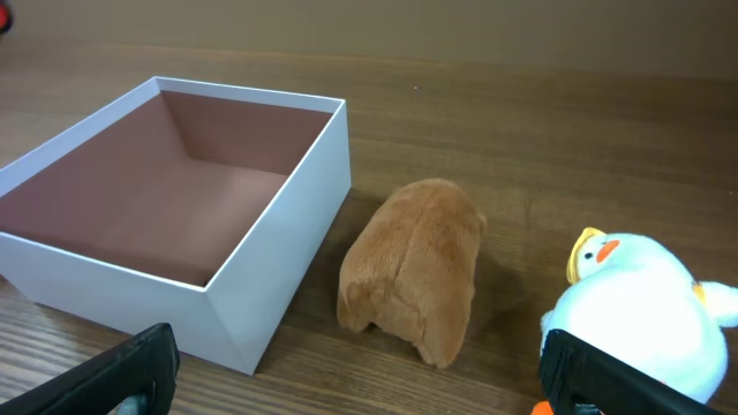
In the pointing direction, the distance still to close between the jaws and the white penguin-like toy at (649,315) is 63 mm.
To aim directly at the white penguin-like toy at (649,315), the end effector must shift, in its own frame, down.
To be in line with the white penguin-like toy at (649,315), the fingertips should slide 130 mm to the right.
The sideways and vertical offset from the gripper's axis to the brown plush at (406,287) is 21 mm to the right and 49 mm down.
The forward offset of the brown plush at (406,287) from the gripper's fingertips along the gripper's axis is 89 mm.
